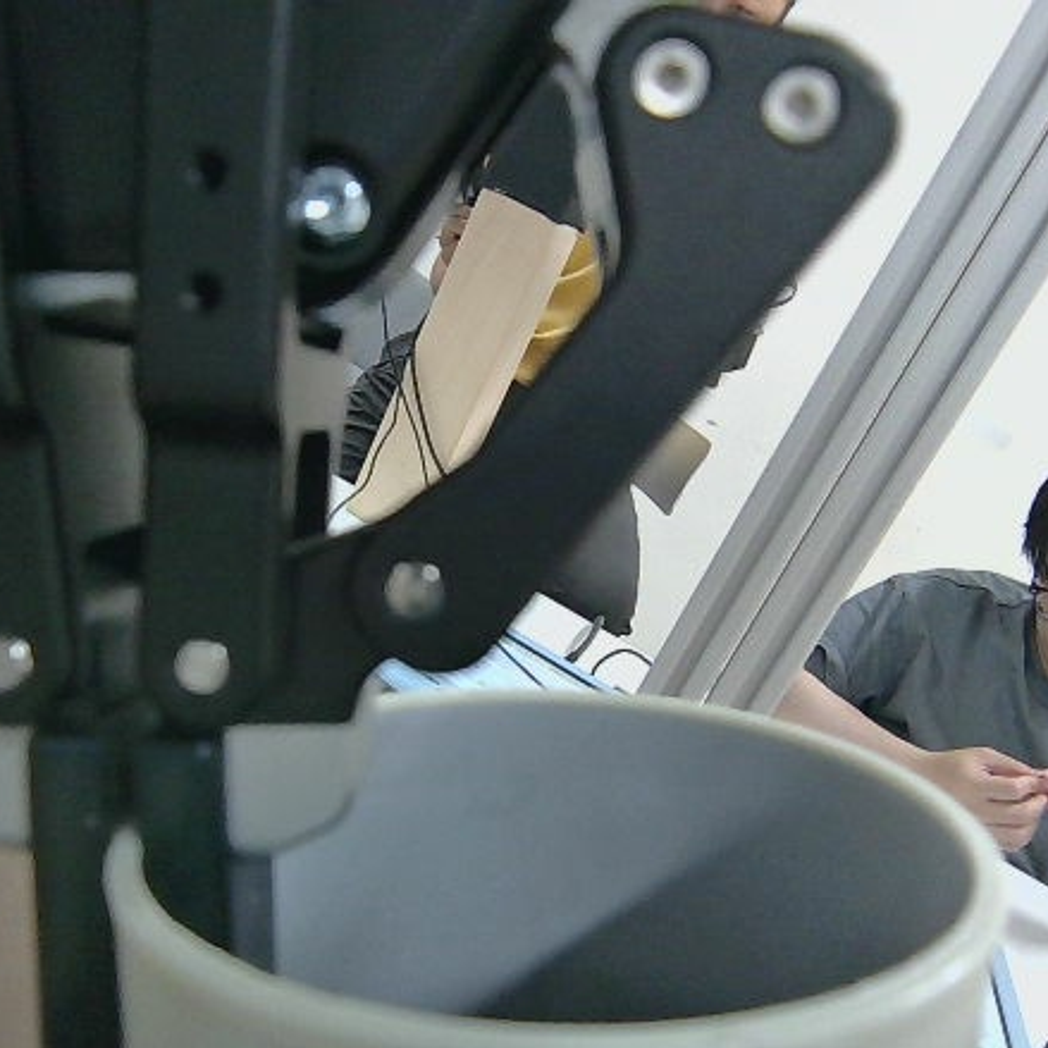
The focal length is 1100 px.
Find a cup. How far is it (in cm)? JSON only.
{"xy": [583, 920], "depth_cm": 14.9}
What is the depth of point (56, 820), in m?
0.107
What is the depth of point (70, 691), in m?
0.107
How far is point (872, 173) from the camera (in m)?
0.087
